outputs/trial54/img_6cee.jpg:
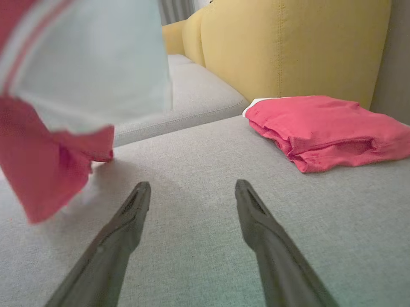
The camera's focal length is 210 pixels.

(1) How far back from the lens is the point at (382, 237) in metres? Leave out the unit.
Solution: 0.168
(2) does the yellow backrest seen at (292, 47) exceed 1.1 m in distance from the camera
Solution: No
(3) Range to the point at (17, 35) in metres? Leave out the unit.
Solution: 0.134
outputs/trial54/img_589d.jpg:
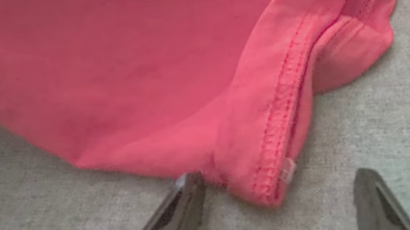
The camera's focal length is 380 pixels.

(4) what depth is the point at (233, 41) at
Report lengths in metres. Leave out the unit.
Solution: 0.151
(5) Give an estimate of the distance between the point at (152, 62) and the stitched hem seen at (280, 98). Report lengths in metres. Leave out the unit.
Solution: 0.060
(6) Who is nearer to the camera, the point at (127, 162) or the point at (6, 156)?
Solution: point at (127, 162)
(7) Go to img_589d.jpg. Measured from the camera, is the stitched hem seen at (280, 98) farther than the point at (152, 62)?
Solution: No
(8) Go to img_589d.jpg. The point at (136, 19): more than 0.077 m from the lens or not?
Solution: Yes
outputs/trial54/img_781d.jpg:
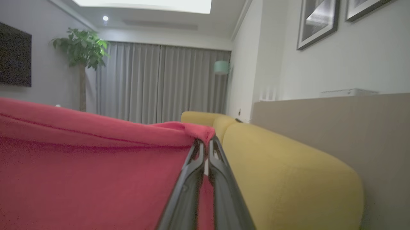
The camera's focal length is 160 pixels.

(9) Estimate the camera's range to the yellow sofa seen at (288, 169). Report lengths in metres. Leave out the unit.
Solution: 0.468
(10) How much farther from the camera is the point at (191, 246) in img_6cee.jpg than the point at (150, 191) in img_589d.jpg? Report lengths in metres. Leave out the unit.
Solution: 0.062
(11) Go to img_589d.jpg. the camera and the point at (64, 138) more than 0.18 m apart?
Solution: No
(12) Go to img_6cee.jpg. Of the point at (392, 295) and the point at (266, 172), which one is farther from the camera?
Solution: point at (266, 172)
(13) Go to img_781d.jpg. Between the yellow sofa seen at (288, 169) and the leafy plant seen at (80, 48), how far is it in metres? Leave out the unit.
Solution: 3.419
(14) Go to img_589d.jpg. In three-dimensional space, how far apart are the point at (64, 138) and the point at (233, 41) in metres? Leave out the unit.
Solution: 0.069
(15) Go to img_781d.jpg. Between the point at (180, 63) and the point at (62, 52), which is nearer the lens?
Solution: point at (62, 52)
